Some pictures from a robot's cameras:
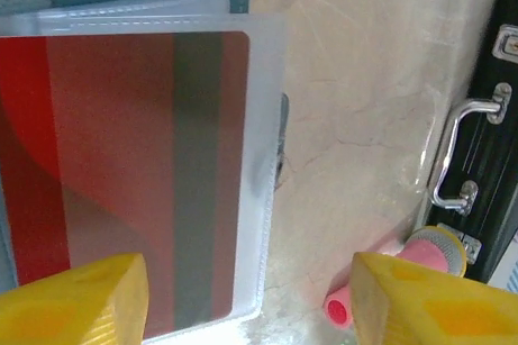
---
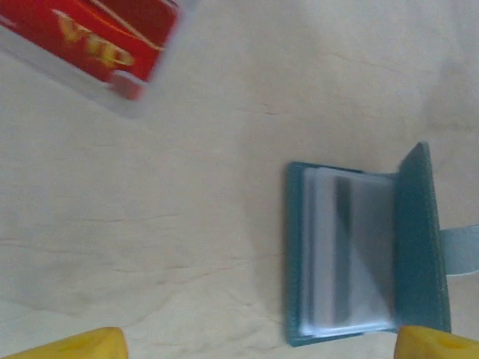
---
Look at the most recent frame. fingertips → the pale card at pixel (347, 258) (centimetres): 12
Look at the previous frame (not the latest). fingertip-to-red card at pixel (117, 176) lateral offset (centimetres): left: 3
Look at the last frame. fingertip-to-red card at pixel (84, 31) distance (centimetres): 13
